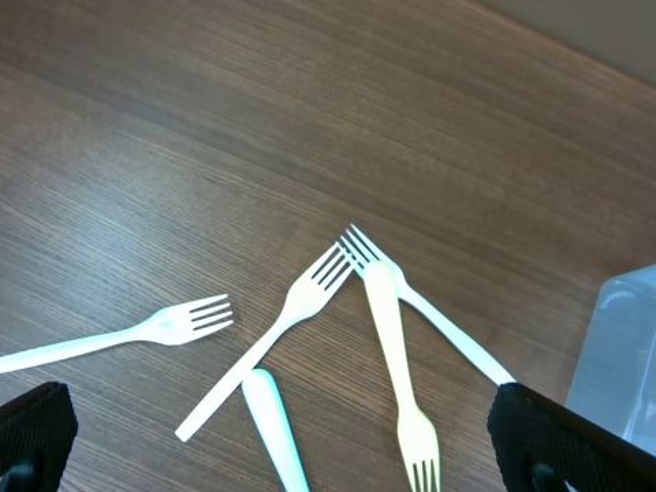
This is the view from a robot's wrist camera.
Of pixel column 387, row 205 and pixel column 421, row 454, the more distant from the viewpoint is pixel column 387, row 205.
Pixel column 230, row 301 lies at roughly 31 cm from the camera.
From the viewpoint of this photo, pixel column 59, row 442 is 8 cm away.
